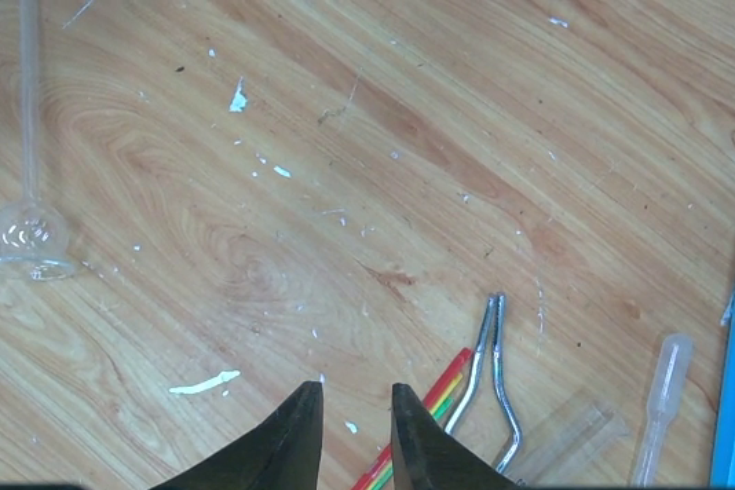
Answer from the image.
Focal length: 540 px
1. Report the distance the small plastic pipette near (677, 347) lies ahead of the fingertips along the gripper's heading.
7 cm
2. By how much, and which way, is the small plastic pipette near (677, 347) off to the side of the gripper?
Right 14 cm
